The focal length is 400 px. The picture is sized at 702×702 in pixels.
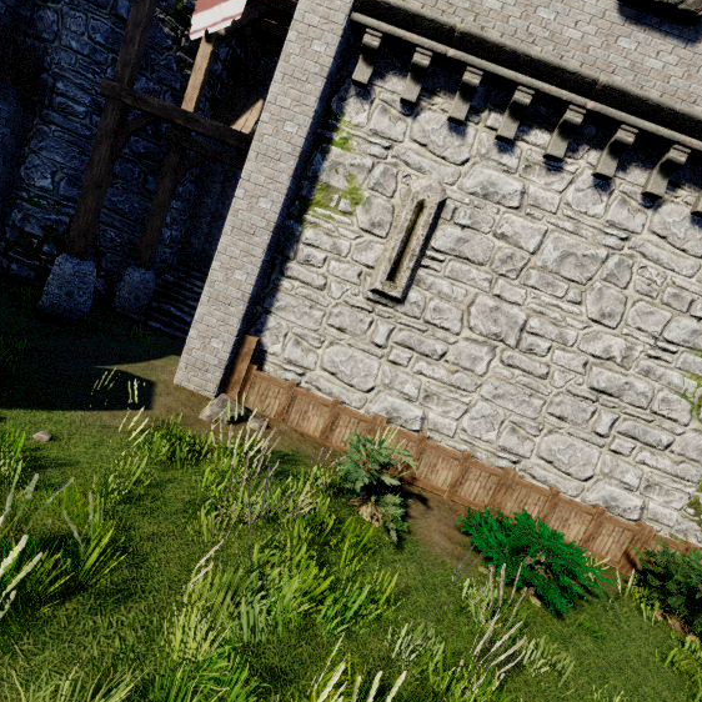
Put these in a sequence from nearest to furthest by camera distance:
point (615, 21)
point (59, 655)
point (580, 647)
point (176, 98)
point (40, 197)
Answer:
point (59, 655)
point (580, 647)
point (615, 21)
point (40, 197)
point (176, 98)

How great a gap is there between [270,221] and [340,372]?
3.43m

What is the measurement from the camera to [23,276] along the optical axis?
11285 mm

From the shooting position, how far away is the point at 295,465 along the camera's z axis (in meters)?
7.17

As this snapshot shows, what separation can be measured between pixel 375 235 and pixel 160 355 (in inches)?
234

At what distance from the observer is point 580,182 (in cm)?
776

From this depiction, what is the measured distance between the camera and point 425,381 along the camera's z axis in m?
8.57

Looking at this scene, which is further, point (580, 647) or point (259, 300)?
point (259, 300)

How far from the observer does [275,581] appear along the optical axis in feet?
13.6

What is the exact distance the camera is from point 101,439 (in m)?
5.71

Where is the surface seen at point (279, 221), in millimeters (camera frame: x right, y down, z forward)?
(-1438, -2595, 7982)

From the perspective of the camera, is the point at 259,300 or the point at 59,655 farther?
the point at 259,300

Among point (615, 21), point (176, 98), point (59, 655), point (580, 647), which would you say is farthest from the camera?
point (176, 98)

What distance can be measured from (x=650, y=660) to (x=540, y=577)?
1889mm

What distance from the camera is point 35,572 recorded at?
3325mm

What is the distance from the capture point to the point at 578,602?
680cm

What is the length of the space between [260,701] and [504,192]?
848 centimetres

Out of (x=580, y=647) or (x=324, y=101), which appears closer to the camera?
(x=580, y=647)

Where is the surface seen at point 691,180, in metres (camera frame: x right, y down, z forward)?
(6.49, -3.26, 7.59)

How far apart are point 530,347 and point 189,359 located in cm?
713

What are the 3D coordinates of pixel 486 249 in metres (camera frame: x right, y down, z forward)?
(2.75, -2.07, 8.08)

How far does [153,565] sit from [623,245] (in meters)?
9.32

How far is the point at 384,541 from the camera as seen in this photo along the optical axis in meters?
6.31
